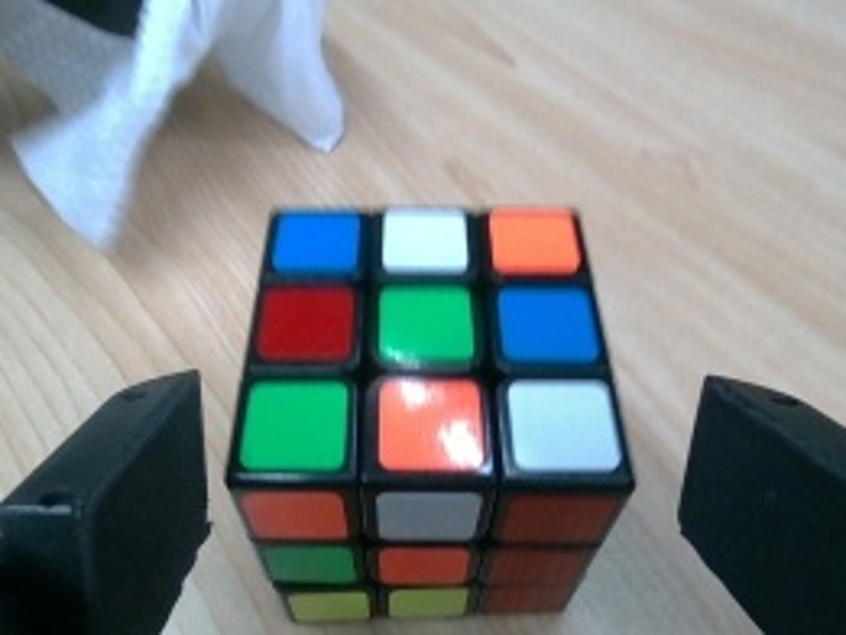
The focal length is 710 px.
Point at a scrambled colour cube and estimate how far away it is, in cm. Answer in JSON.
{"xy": [426, 390], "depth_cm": 10.4}
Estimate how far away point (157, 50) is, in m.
0.176
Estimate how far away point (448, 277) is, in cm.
11.5
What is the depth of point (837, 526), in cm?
7.0
